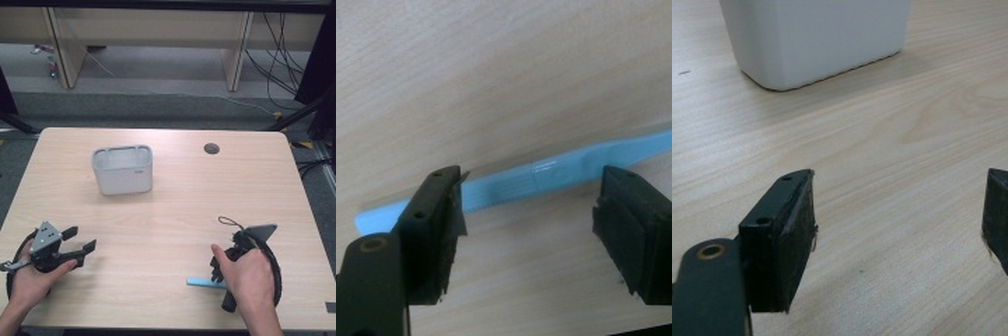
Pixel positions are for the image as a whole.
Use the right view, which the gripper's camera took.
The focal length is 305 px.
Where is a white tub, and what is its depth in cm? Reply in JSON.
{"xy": [816, 38], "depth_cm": 20.4}
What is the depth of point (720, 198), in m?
0.149
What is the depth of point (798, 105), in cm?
21.1
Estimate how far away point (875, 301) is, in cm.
12.0
